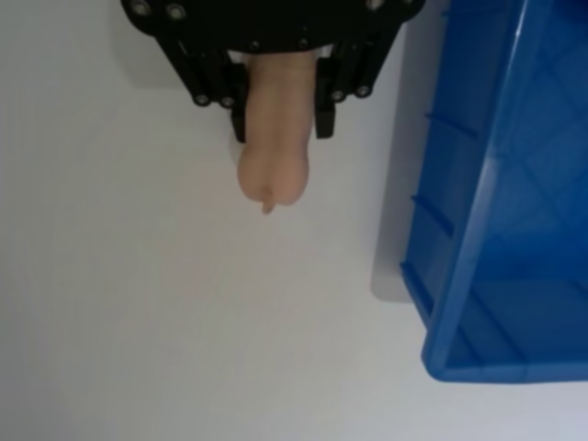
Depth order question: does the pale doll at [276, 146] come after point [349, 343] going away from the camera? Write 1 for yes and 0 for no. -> 0
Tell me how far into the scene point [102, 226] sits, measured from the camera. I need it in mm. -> 216
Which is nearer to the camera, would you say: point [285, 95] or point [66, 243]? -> point [285, 95]
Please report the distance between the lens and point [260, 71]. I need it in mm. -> 144
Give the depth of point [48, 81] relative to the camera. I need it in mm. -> 178
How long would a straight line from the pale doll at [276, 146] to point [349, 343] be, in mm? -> 175
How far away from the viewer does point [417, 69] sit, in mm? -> 186
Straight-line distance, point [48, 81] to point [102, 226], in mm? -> 82
